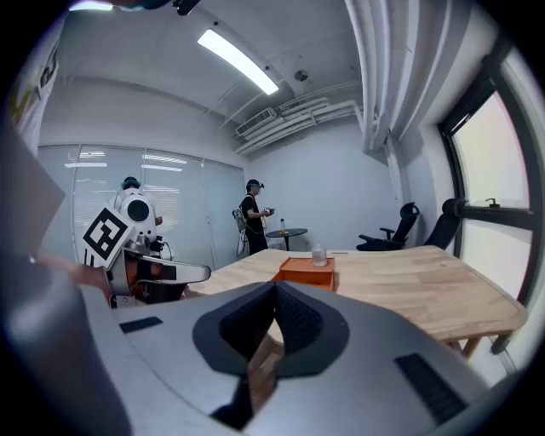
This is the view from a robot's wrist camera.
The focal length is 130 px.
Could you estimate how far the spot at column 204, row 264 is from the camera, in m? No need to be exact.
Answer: approximately 2.17m
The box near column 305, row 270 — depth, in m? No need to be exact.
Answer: approximately 0.53m
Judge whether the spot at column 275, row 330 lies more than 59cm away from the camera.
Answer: no
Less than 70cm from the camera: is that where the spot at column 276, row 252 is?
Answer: no
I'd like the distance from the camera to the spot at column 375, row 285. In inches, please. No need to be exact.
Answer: approximately 16in
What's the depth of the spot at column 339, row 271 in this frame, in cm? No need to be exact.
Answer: approximately 59cm
